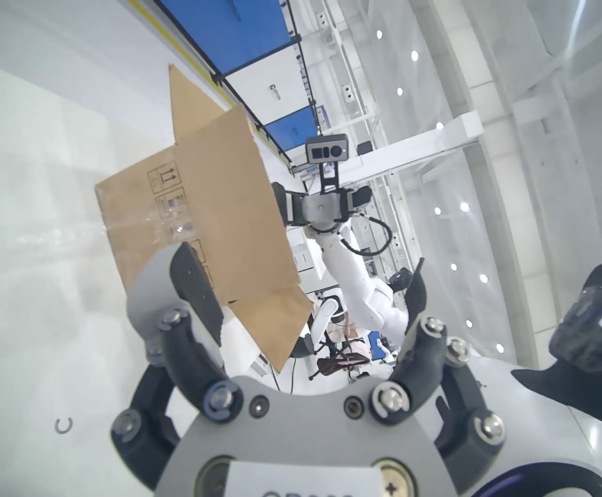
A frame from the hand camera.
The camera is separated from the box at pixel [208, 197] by 11.8 in.
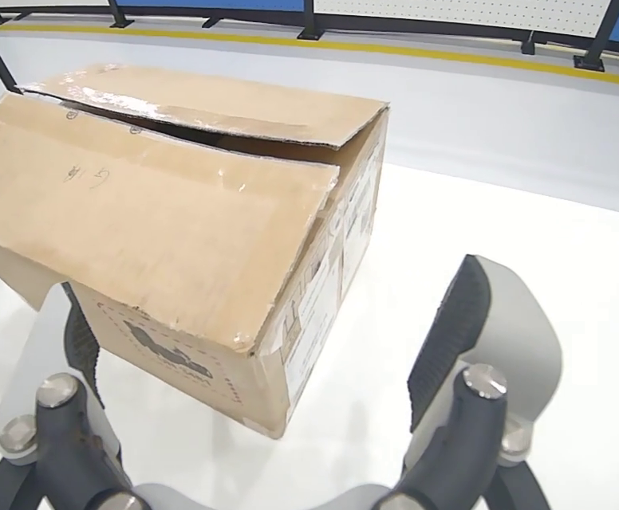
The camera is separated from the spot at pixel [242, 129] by 9.8 in.
